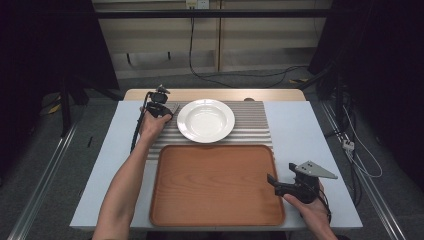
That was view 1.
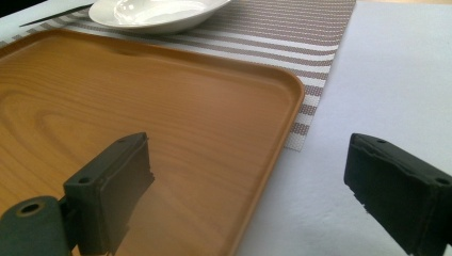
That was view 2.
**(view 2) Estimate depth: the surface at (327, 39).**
I'd estimate 25.6cm.

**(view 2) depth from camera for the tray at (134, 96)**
21.2cm from the camera.

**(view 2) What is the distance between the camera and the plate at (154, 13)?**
35.2cm.

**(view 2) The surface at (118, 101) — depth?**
Around 20.8cm.

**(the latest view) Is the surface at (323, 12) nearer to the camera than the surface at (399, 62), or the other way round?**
The nearer one is the surface at (399, 62).

